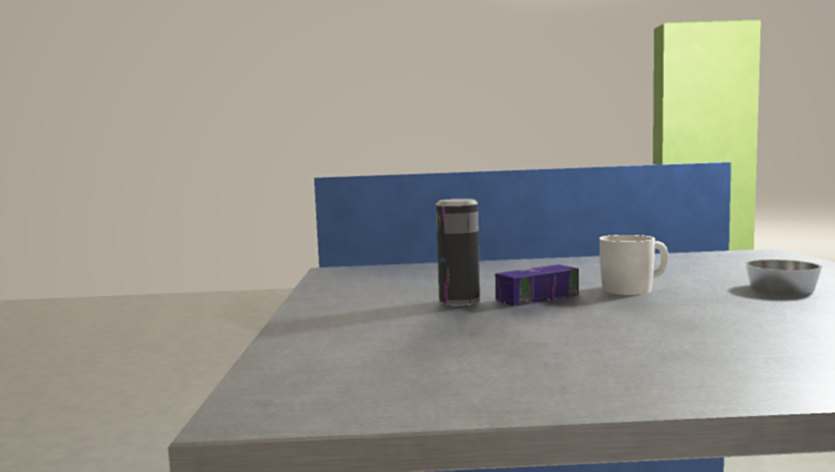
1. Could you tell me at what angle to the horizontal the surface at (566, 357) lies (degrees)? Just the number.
0
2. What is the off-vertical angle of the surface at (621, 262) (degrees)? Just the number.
2
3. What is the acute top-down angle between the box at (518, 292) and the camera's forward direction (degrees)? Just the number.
63
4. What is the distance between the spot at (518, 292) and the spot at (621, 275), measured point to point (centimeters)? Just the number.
15
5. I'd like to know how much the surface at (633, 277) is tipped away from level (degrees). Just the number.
86
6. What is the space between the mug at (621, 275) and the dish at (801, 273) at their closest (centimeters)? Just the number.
10
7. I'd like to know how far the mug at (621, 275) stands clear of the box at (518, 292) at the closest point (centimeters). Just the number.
4
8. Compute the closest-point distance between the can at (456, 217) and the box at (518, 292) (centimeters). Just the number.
2
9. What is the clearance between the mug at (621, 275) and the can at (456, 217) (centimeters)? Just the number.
17
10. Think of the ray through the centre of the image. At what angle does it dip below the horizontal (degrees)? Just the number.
7
